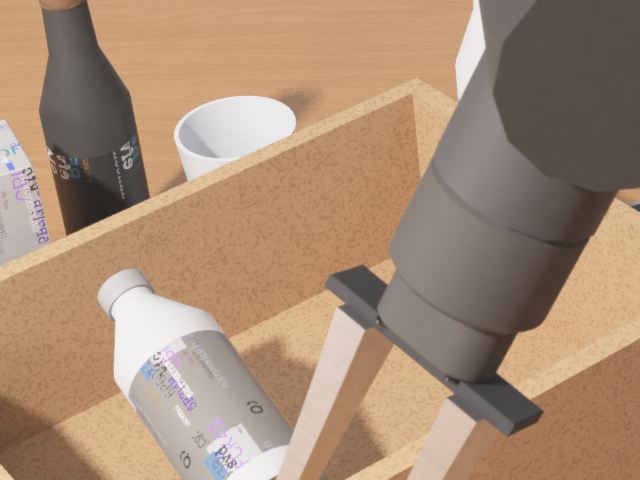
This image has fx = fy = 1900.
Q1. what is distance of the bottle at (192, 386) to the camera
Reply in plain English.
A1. Close to 100.9cm.

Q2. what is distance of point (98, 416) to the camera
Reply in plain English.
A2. Close to 118.1cm.

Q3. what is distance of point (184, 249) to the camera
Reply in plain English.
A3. Close to 117.7cm.

